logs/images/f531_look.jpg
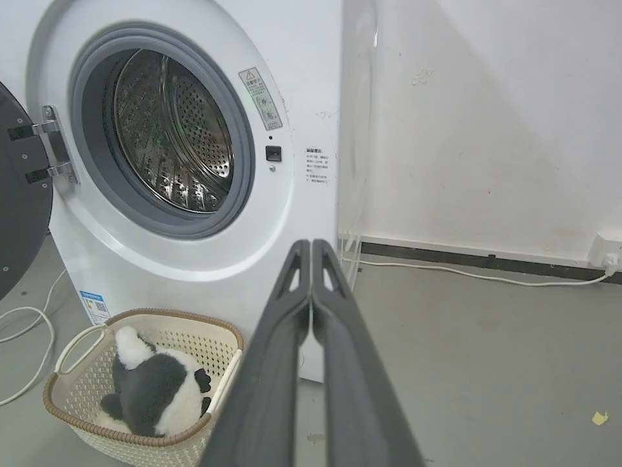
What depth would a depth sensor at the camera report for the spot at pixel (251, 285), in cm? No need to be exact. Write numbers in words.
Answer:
Fifty-five centimetres
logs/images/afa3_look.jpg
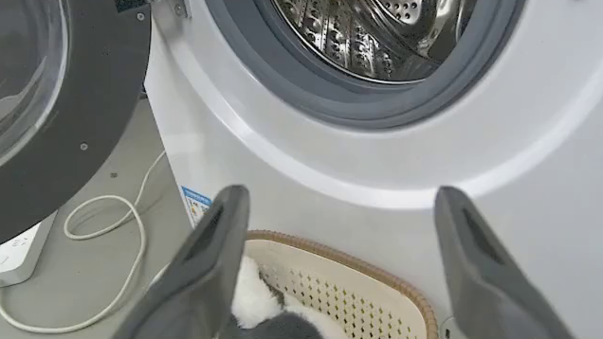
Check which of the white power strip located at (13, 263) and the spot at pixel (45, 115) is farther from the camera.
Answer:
The white power strip located at (13, 263)
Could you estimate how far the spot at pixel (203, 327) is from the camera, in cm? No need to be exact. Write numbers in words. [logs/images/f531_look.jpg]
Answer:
Sixty-two centimetres
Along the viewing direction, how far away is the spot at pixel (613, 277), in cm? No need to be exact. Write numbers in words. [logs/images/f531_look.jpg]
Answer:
Ninety-one centimetres
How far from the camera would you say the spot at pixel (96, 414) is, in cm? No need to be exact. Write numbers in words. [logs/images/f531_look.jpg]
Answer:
Fifty-eight centimetres
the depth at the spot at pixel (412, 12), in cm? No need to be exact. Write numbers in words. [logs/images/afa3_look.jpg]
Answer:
Seventy-four centimetres
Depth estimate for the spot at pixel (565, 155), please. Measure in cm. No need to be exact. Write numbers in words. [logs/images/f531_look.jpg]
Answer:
Eighty centimetres
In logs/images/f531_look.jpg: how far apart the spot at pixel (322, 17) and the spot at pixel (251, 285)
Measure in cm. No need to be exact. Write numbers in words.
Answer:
Forty-one centimetres
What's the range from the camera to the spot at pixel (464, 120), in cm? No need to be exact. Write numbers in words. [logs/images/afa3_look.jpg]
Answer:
Thirty-eight centimetres
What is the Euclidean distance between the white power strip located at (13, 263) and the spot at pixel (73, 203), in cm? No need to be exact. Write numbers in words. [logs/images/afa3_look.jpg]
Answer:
Twenty-one centimetres
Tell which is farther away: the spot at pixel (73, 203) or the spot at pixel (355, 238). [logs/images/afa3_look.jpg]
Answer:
The spot at pixel (73, 203)
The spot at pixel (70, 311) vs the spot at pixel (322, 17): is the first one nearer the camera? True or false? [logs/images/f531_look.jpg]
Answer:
False
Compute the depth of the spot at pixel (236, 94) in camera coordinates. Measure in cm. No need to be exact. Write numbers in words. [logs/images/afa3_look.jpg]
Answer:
Fifty-five centimetres
